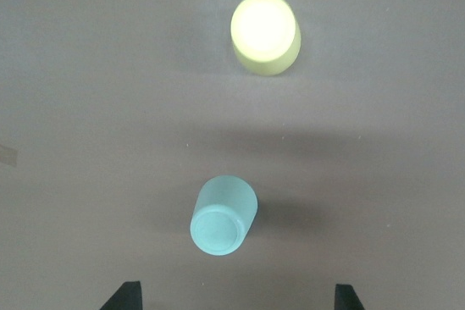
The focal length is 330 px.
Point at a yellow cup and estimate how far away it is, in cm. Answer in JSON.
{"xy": [263, 30], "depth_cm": 27.8}
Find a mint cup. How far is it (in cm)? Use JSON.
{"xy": [224, 215], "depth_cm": 32.4}
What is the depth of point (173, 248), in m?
0.431
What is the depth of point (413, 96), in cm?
36.6
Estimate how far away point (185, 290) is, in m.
0.445
